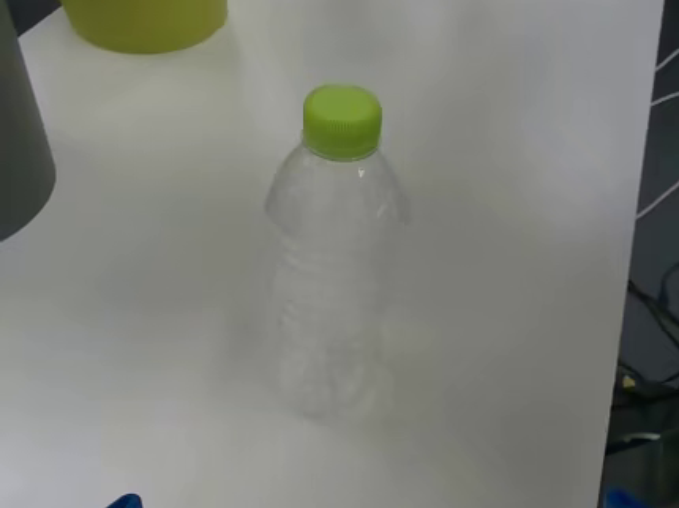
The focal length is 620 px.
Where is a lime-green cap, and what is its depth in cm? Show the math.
Location: (332, 122)
Edges: (303, 123), (381, 123)
Size in pixels = 381 − 303 = 78 px
True size ≈ 3.0 cm
Depth = focal length × true size / size in pixels = 620 × 3.0 / 78 = 23.8 cm
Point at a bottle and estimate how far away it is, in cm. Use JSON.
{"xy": [338, 213], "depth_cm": 25.5}
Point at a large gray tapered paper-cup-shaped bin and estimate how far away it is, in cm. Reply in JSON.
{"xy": [27, 171], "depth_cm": 44.5}
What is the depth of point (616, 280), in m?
0.485
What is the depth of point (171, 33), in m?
0.593
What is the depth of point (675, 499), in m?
0.710
